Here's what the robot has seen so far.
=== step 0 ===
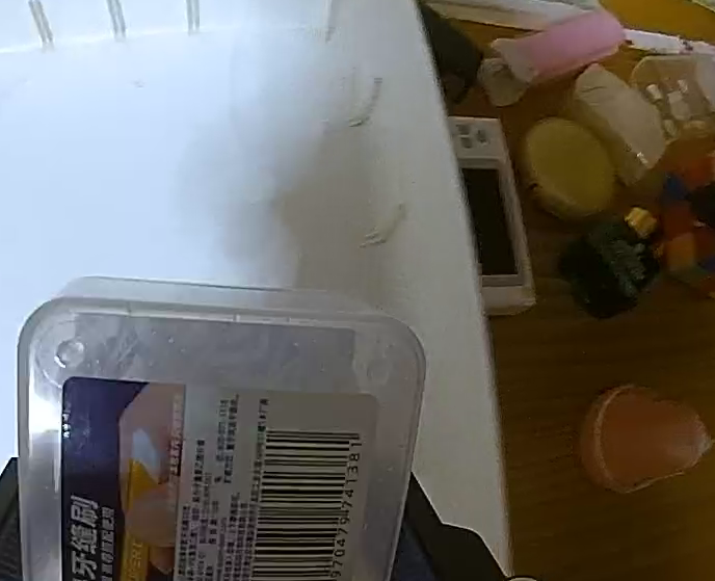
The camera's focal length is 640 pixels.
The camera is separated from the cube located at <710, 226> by 0.266 m.
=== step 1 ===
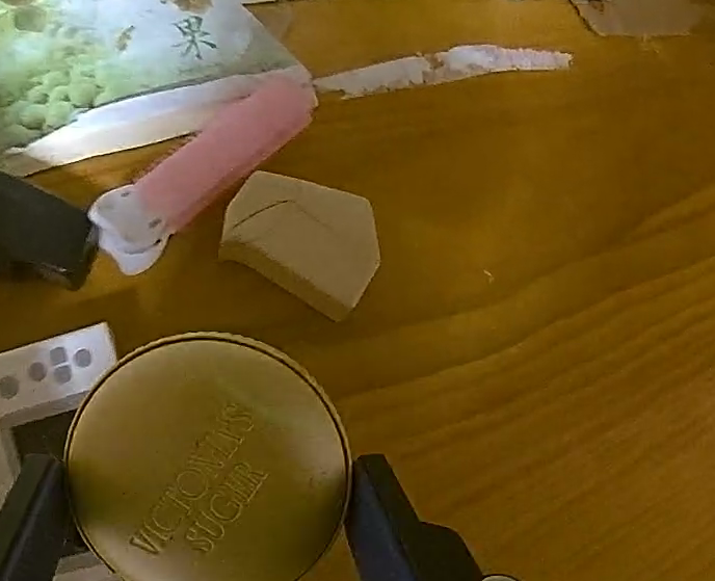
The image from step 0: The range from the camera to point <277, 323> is 0.088 m.
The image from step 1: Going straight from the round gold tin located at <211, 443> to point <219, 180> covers 0.152 m.
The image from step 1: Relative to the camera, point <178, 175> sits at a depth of 0.231 m.
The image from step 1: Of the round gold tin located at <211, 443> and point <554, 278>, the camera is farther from point <554, 278>.
